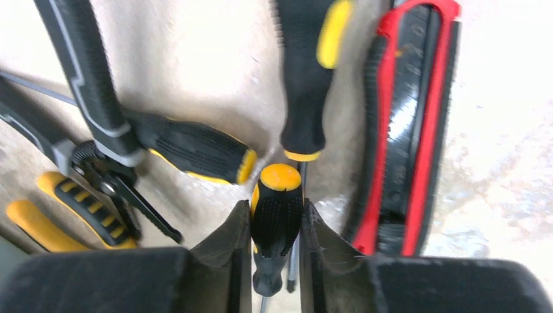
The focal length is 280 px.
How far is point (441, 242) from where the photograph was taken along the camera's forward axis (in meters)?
0.151

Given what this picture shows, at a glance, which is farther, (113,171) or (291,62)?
(113,171)

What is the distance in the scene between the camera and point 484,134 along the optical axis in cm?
12.5

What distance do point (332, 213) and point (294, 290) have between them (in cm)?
6.3

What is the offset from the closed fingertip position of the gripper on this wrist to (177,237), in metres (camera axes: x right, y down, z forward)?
(-0.057, 0.018, 0.012)

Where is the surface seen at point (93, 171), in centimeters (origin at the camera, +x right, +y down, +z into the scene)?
(-10.2, 0.6, 15.2)

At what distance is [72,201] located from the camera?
161 millimetres

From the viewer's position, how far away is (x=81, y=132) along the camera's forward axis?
0.160 m

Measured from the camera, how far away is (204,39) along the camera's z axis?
0.424 ft

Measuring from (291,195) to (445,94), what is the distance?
2.97 inches

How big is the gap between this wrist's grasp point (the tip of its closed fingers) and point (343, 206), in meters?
0.035

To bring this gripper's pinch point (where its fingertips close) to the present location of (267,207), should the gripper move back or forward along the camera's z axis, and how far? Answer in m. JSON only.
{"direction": "back", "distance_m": 0.029}

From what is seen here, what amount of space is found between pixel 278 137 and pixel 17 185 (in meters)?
0.181

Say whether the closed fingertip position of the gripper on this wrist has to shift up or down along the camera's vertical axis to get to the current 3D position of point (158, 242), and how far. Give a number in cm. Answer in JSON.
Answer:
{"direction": "down", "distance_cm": 2.7}

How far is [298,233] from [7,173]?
19.5 cm

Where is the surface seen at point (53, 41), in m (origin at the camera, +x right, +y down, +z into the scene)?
(-0.081, -0.042, 0.099)

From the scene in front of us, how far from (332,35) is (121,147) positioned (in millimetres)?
100

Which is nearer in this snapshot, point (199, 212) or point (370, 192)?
point (370, 192)

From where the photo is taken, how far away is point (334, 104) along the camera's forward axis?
0.431 ft

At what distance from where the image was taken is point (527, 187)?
0.432ft

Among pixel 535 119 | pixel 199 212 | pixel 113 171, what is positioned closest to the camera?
pixel 535 119

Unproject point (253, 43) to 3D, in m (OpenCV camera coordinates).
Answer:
(-0.013, -0.052, 0.126)

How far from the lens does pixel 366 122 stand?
0.125m

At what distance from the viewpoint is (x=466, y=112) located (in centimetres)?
12.3

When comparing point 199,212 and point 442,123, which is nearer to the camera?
point 442,123

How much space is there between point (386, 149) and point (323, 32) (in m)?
0.059

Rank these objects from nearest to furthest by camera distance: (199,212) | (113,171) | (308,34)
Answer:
(308,34) < (113,171) < (199,212)
